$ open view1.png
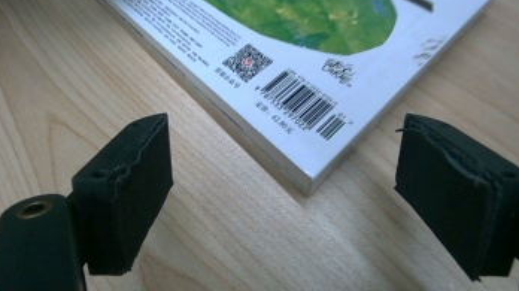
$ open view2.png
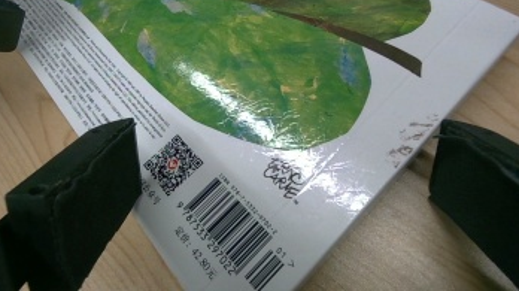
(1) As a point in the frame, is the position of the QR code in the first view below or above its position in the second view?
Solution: above
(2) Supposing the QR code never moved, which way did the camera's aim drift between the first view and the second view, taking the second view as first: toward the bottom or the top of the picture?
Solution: the bottom
